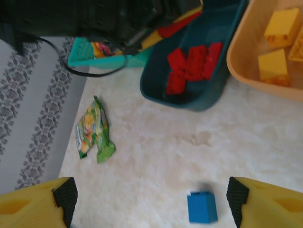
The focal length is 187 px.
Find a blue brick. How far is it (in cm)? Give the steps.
Location: (202, 208)
Edge pixels: (188, 209), (216, 206)
Span in the image = √((216 − 188)² + (209 − 206)²) = 28 px
True span ≈ 4.2 cm
Depth = focal length × true span / span in the image = 187 × 4.2 / 28 = 28.1 cm
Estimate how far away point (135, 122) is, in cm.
46.1
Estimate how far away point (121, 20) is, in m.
0.18
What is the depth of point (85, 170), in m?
0.55
